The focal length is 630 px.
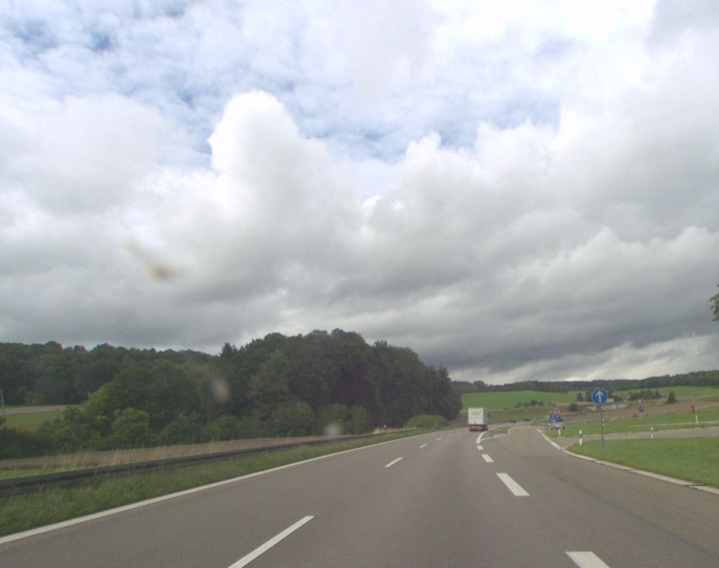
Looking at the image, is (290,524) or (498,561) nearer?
(498,561)

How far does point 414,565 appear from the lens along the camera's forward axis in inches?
246

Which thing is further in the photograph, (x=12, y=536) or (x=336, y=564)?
(x=12, y=536)

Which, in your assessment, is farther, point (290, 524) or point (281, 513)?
point (281, 513)

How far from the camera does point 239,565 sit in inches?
255

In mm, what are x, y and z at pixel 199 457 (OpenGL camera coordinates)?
(-4495, -4896, -17996)

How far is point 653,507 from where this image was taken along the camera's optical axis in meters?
9.82

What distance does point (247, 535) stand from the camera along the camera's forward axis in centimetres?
839

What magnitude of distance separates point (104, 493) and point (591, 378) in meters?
22.7

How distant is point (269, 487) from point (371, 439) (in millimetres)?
32514

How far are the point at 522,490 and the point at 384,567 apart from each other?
302 inches

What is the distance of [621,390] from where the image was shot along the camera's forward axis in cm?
2791

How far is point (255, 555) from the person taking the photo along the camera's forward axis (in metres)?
6.97

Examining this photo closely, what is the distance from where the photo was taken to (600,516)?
8.98 metres

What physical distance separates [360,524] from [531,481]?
7596 mm

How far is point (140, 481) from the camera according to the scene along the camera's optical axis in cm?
1385

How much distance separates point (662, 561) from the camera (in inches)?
233

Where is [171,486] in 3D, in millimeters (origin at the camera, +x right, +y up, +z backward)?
(-4384, -4690, -14763)

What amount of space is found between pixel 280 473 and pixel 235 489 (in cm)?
486

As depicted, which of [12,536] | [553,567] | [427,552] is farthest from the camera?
[12,536]

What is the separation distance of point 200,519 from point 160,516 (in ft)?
2.63

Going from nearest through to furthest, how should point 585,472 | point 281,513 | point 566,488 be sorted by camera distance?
point 281,513 → point 566,488 → point 585,472

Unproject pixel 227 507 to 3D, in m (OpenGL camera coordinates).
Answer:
(-2.41, -4.05, -11.36)
